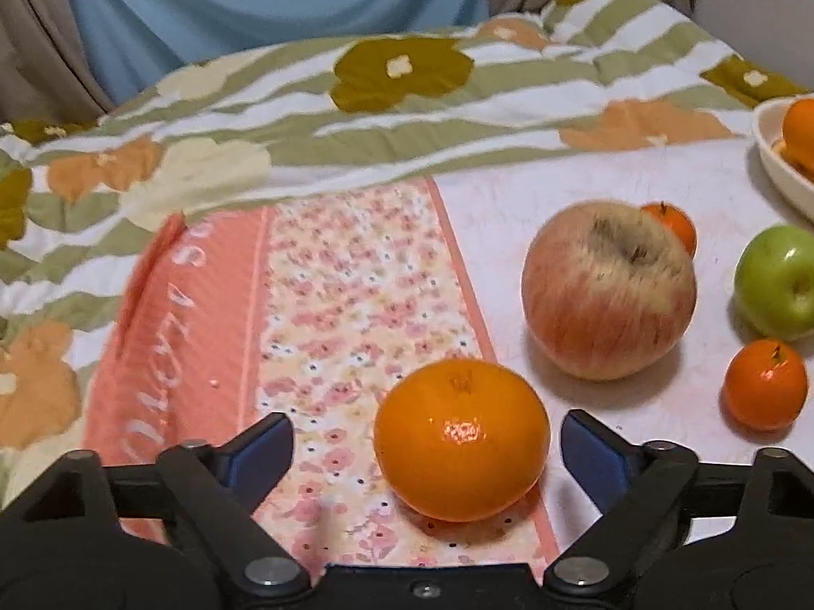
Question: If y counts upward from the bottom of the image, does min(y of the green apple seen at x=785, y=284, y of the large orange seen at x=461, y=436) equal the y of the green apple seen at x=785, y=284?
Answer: no

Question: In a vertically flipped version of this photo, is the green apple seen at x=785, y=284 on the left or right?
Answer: right

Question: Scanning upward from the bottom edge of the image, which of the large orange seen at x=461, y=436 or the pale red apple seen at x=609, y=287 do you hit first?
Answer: the large orange

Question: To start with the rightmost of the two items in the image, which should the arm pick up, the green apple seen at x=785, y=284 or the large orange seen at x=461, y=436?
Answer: the green apple

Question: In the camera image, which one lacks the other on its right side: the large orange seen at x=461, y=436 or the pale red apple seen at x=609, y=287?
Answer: the pale red apple

